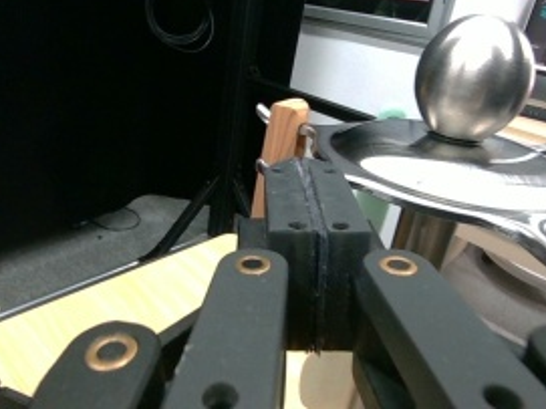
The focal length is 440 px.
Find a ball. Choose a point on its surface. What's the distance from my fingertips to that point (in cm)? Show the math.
Where the fingertips would meet: pixel (297, 192), depth ≈ 11.2 cm
Ball: pixel (472, 77), depth ≈ 11.8 cm
Ahead = object depth - fingertip depth = 11.8 - 11.2 = 0.6 cm
Right of the fingertips ≈ 4.8 cm
Down from the fingertips ≈ -3.1 cm
Distance = √(ahead² + right² + down²) = √(0.6² + 4.8² + (-3.1)²) = 5.7 cm
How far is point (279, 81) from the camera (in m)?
1.613
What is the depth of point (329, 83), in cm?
166.2
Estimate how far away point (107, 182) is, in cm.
161.3
